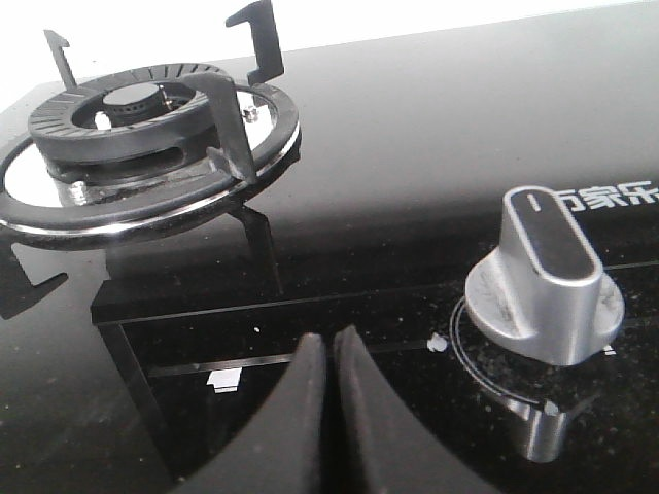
Looking through the camera, the point at (632, 443) is about 13.1 cm away.
The z-distance from the camera to the point at (591, 411) is 14.0 cm.
In this image, the depth of the point at (189, 48) is roughly 52.9 cm.
Of the point at (226, 379) and the point at (347, 386), nearest the camera position is the point at (347, 386).
